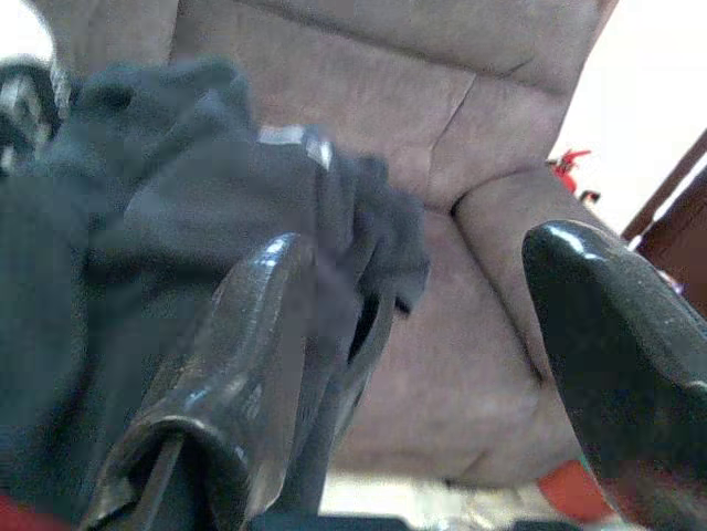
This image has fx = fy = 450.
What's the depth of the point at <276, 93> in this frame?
Close to 893 mm.

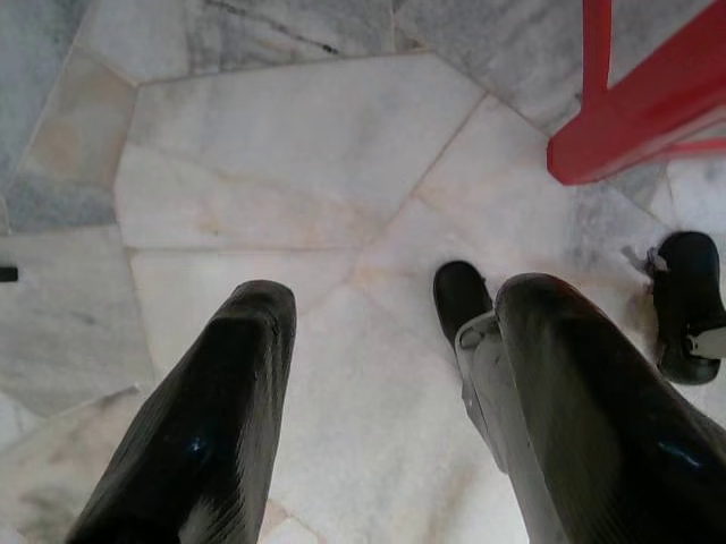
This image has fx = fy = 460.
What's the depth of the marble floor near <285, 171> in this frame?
Close to 644 mm.

